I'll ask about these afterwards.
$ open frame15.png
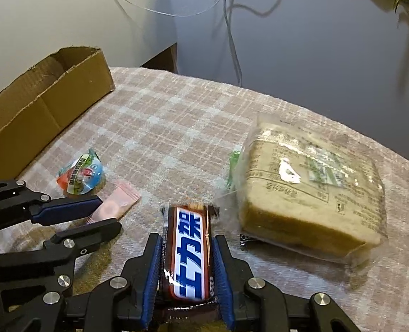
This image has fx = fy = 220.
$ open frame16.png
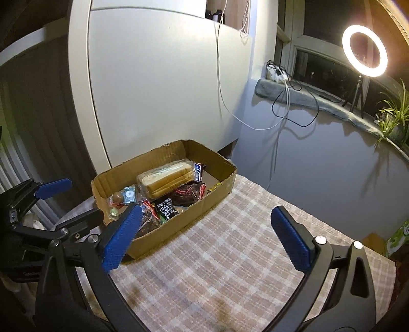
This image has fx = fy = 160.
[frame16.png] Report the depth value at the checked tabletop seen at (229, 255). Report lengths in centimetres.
Roughly 22.5 centimetres
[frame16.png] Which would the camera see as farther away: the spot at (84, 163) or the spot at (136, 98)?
The spot at (84, 163)
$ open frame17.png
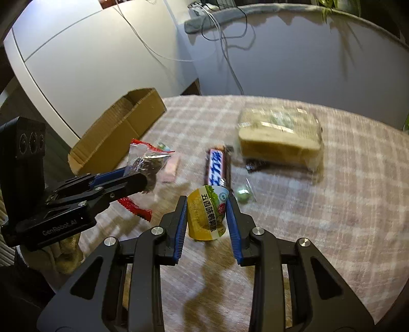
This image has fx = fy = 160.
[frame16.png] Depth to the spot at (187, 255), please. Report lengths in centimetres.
Roughly 22.0 centimetres
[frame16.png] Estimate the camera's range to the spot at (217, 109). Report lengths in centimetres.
Roughly 55.5 centimetres
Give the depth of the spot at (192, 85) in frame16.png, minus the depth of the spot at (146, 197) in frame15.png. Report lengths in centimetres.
24.2 centimetres
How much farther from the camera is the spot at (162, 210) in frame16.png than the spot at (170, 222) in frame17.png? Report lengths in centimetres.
17.2 centimetres
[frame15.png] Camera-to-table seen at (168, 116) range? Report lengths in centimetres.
Roughly 22.8 centimetres
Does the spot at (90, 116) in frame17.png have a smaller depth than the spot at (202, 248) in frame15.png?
No
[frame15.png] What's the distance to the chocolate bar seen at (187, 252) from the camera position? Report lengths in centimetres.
Roughly 10.6 centimetres
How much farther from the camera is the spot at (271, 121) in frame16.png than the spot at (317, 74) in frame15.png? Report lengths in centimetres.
12.4 centimetres
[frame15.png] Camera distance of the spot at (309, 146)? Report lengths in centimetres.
Roughly 14.4 centimetres
